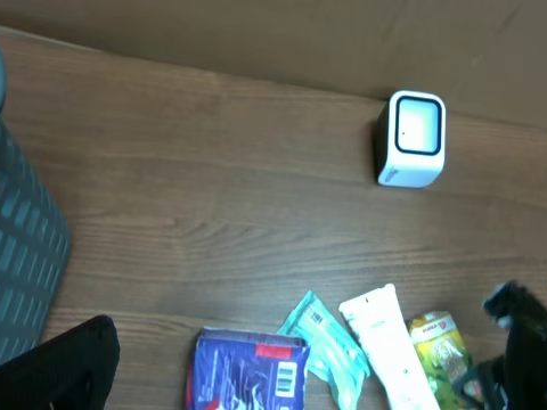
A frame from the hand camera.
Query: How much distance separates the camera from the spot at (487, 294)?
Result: The camera is 51.3 cm from the spot at (487, 294).
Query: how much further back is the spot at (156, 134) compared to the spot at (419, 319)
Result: Around 9.3 cm deeper.
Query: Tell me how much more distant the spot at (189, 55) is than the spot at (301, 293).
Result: Roughly 10.7 cm.
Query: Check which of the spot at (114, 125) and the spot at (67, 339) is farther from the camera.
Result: The spot at (114, 125) is farther.
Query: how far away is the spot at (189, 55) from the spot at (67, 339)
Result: Close to 58.1 cm.
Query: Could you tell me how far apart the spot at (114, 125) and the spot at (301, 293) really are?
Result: Straight line: 35.2 cm.
